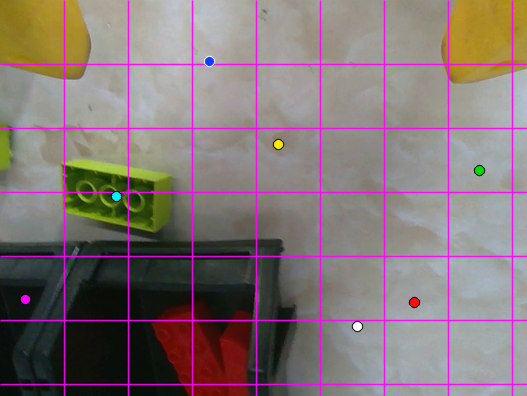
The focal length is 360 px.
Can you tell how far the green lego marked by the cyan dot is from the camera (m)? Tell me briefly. Close to 0.220 metres.
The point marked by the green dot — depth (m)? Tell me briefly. Around 0.180 metres.
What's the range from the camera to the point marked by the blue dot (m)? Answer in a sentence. I'd say 0.200 metres.
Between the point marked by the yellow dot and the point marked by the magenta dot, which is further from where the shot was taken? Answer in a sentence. The point marked by the magenta dot is farther.
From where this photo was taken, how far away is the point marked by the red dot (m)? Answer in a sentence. It's 0.205 metres away.
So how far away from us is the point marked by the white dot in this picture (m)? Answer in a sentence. I'd estimate 0.217 metres.
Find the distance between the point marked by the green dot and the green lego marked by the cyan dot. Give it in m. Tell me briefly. About 0.206 metres.
